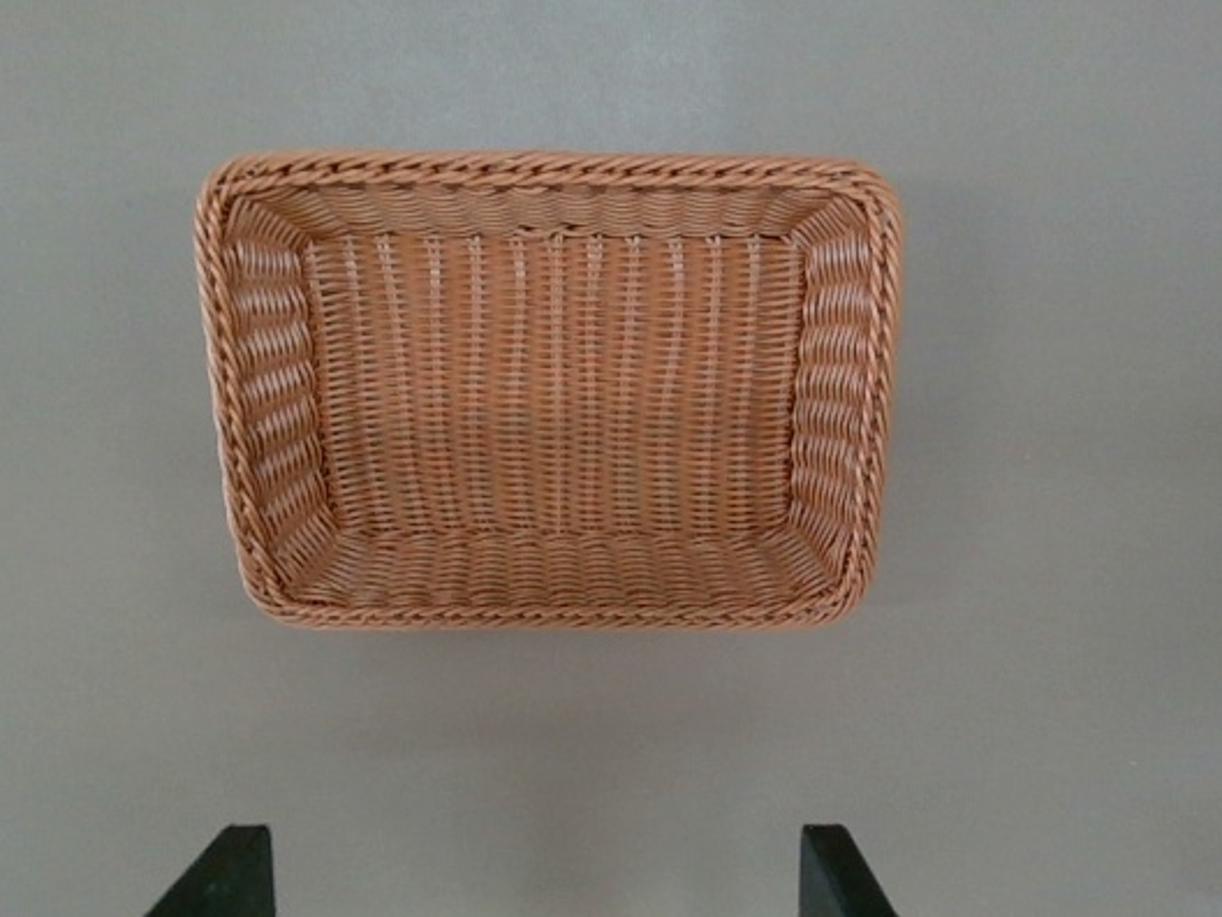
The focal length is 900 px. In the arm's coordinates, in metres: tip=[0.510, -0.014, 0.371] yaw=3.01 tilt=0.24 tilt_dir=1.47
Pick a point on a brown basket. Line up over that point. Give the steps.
Brown basket: at (545, 390)
Spot straight below the gripper: (569, 404)
Offset right in the image: about -0.013 m
Offset up in the image: about 0.009 m
Image right, in the arm's axes = (cos(yaw), sin(yaw)) = (cos(3.01), sin(3.01)) = (-0.991, 0.131)
Image up, in the arm's axes = (-sin(yaw), cos(yaw)) = (-0.131, -0.991)
Move = offset right * image right + offset up * image up = -0.013 * (-0.991, 0.131) + 0.009 * (-0.131, -0.991) = (0.012, -0.011) m
New position = tip + move = (0.510, -0.014) + (0.012, -0.011) = (0.522, -0.025) m
Distance to move = sqrt(0.012^2 + (-0.011)^2) = 0.016 m
Already lined up (within 0.02 m)? 0.016 < 0.02, so yes
